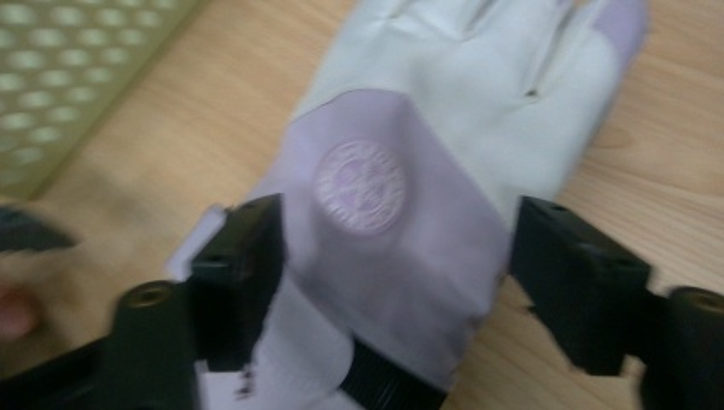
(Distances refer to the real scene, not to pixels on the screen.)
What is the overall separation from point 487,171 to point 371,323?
0.194 ft

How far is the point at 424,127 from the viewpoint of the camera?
4.73 inches

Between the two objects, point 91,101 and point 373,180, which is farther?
point 91,101

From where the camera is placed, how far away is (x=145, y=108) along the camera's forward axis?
9.10 inches

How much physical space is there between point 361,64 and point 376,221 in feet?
0.18

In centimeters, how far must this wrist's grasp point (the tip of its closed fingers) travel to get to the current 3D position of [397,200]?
0.9

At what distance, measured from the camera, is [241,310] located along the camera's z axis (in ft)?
0.22

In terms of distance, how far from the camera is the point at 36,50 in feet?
0.60

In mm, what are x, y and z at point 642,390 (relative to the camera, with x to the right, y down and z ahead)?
(49, 32, 64)

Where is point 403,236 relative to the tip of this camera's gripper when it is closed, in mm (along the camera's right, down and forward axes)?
(5, 4, 5)

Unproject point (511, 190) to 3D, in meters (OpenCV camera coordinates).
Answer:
(0.047, -0.004, 0.115)

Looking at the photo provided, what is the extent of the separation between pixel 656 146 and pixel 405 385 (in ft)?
0.55

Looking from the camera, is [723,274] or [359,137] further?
[723,274]

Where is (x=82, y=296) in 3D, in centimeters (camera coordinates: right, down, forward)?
(-15.2, 5.0, 20.1)

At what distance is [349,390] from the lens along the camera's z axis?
0.10 meters

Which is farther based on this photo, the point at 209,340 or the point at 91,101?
the point at 91,101

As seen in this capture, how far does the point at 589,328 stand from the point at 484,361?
0.10 metres

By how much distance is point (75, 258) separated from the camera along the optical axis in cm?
20.8

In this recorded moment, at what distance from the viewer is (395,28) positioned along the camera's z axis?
131 millimetres

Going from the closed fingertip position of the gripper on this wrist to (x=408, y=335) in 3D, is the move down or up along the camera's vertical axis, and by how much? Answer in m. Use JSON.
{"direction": "down", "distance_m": 0.032}

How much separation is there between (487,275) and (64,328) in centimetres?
21.9

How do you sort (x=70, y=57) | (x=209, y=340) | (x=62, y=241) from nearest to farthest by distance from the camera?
(x=209, y=340) < (x=62, y=241) < (x=70, y=57)

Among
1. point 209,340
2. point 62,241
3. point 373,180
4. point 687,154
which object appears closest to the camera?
point 209,340

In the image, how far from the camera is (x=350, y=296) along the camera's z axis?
11.1cm

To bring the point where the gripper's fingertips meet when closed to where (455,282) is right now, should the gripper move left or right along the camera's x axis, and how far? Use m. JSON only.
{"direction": "right", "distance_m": 0.020}

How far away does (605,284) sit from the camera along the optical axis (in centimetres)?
6.5

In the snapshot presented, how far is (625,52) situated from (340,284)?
0.12 m
